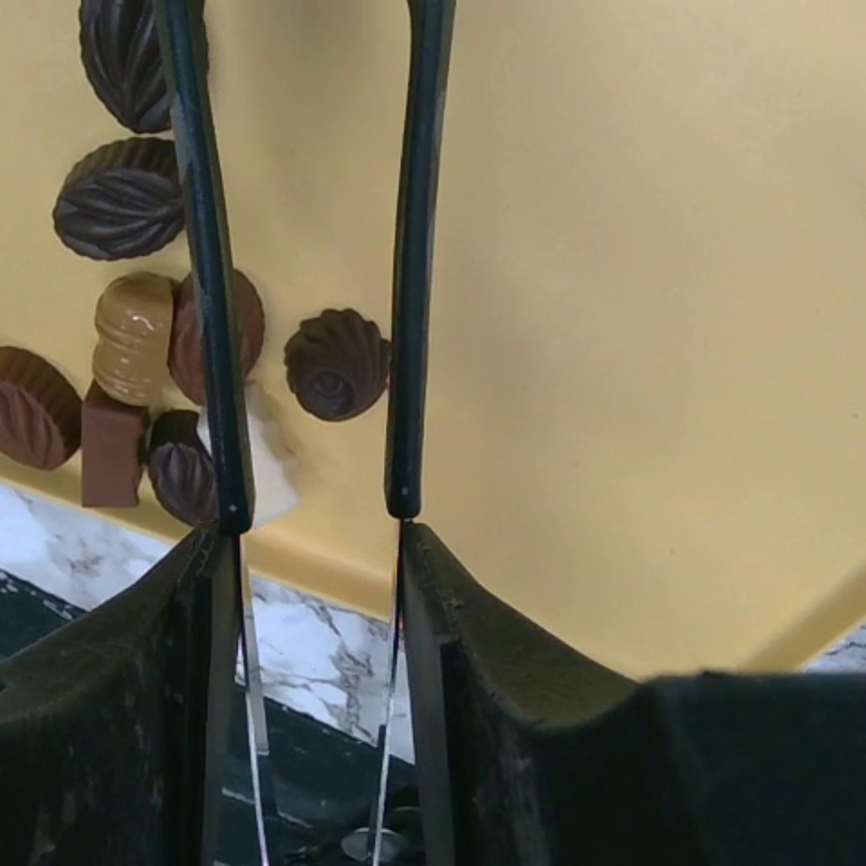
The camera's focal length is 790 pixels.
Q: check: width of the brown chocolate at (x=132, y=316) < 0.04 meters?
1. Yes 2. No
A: 1
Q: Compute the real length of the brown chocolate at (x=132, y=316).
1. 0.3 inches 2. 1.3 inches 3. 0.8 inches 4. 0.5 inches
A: 2
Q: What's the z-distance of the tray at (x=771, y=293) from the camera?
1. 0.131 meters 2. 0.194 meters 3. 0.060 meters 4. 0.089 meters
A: 2
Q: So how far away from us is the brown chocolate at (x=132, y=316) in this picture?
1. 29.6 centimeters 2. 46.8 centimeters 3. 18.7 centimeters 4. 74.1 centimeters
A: 3
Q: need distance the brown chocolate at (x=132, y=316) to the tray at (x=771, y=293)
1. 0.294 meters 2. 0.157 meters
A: 2
